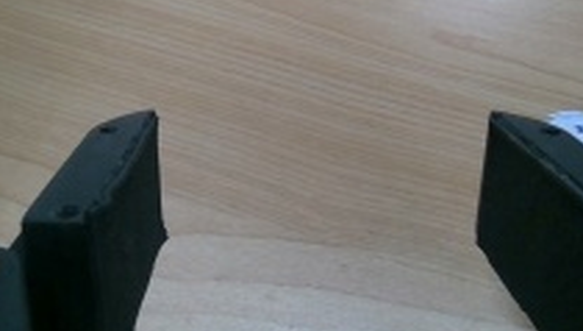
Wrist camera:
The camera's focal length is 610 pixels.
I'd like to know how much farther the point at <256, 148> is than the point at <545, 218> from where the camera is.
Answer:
109 mm
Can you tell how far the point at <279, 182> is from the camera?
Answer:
187 mm
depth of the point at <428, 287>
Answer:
171 mm
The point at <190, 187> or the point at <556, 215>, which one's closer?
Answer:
the point at <556, 215>
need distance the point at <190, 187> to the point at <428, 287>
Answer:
75 mm
